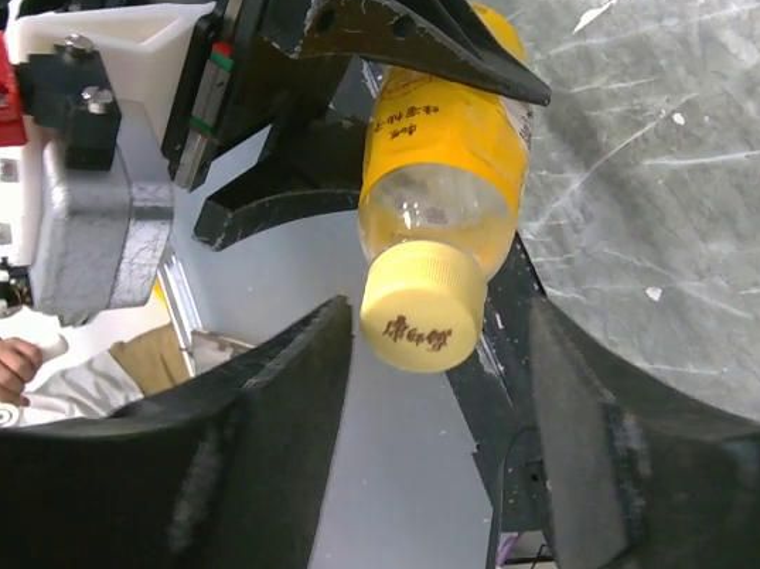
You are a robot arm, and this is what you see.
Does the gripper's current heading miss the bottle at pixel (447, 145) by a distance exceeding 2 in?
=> No.
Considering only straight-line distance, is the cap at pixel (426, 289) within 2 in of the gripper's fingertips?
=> Yes.
